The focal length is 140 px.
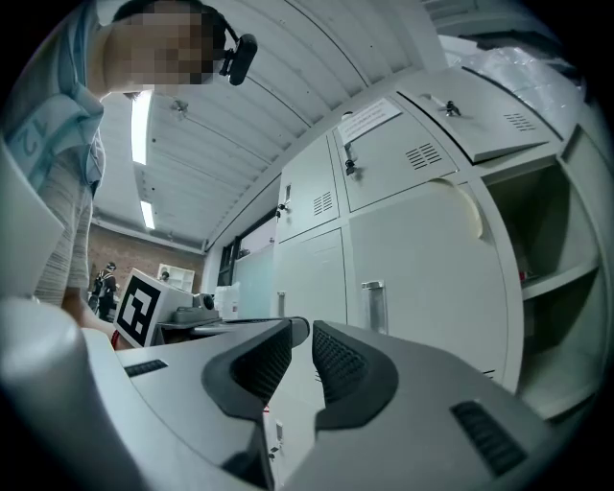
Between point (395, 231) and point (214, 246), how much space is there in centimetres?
418.2

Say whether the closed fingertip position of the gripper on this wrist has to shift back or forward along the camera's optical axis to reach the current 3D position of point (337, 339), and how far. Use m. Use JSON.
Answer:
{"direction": "back", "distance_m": 0.030}

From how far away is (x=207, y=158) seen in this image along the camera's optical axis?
154.5 cm

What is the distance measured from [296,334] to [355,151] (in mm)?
484

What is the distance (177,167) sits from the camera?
1.546 m

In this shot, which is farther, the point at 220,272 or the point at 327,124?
the point at 220,272

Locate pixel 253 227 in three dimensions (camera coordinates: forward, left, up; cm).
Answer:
(274.4, 95.3, 47.0)

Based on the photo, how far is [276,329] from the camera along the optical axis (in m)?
0.093

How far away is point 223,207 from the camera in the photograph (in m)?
2.591

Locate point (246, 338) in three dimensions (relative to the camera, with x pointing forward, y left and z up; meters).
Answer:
(0.075, 0.033, -0.050)

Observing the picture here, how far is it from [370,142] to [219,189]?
2.478 m

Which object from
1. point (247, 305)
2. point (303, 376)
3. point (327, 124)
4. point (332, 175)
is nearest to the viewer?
point (303, 376)

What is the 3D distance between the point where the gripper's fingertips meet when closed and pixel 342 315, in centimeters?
22.0

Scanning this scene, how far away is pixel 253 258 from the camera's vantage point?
240.3 centimetres

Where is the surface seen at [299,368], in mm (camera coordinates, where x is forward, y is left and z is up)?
(347, 7, -331)

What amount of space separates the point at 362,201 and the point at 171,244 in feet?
15.842

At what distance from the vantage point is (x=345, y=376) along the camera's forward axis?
63 mm

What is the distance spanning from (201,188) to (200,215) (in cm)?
90.0

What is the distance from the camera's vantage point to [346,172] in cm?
35.7

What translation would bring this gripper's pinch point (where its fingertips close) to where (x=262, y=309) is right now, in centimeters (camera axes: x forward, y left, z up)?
(172.2, 52.6, -71.4)

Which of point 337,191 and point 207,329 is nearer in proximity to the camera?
point 207,329

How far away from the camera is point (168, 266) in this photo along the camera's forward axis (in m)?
3.202

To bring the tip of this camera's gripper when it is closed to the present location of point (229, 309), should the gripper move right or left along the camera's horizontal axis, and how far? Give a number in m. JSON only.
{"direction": "left", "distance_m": 0.742}

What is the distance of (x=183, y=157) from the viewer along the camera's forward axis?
4.706 ft

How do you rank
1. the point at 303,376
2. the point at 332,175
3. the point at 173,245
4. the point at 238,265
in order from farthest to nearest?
the point at 173,245 → the point at 238,265 → the point at 332,175 → the point at 303,376

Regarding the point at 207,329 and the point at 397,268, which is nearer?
the point at 207,329

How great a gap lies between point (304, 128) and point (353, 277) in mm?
1747
